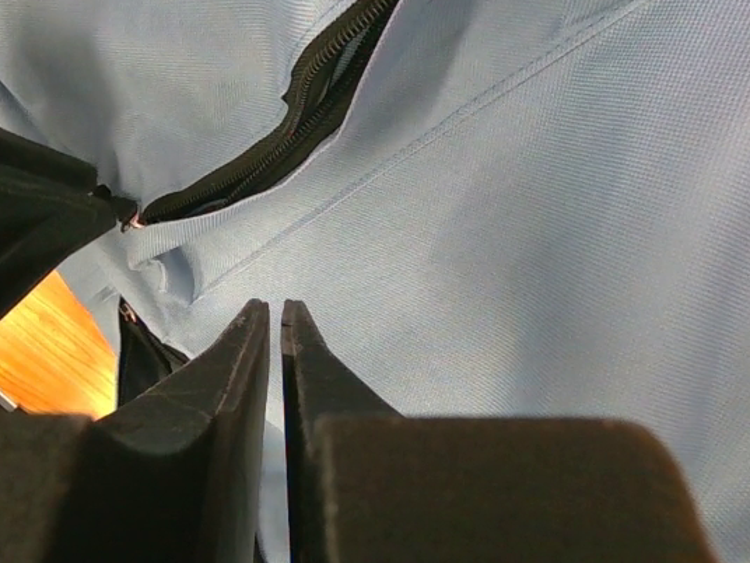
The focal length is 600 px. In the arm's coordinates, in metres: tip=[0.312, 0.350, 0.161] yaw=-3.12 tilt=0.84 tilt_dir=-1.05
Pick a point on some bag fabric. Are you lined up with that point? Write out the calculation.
Bag fabric: pixel (578, 233)
Going straight down, the gripper lands at: (380, 264)
Error right in the picture: about 0.063 m
Error up in the picture: about 0.017 m
Picture right, in the arm's axes = (cos(yaw), sin(yaw)) = (cos(-3.12), sin(-3.12)) = (-1.000, -0.022)
Picture up, in the arm's axes = (-sin(yaw), cos(yaw)) = (0.022, -1.000)
Move = error right * picture right + error up * picture up = 0.063 * (-1.000, -0.022) + 0.017 * (0.022, -1.000) = (-0.063, -0.018) m
Goal = tip + move = (0.312, 0.350) + (-0.063, -0.018) = (0.249, 0.332) m
Length of the move = sqrt((-0.063)^2 + (-0.018)^2) = 0.066 m
Lined up (within 0.02 m)? 0.066 >= 0.02, so no
